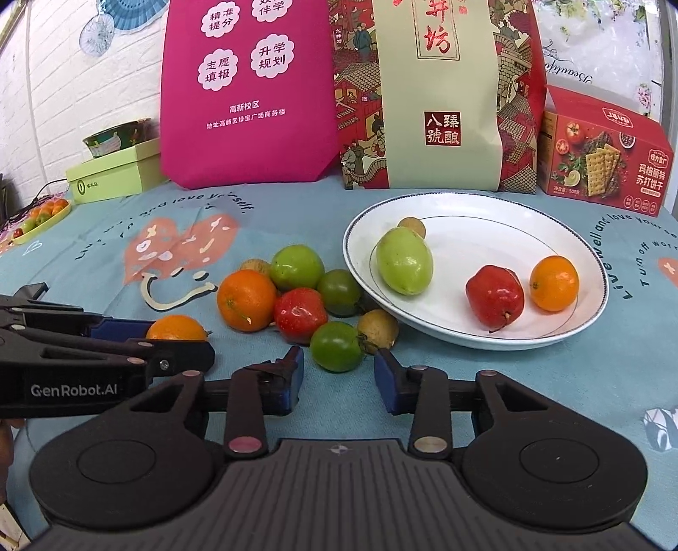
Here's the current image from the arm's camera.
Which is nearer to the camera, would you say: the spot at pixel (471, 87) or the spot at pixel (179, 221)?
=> spot at pixel (471, 87)
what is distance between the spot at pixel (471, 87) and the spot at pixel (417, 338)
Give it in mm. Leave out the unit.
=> 283
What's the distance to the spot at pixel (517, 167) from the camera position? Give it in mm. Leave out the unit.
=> 322
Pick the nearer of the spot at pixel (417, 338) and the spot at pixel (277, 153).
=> spot at pixel (417, 338)
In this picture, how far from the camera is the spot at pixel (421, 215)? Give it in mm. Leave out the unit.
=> 289
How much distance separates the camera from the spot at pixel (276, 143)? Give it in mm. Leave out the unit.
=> 398
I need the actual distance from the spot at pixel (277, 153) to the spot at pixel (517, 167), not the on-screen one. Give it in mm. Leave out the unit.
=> 313
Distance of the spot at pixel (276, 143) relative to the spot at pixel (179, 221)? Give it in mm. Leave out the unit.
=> 169
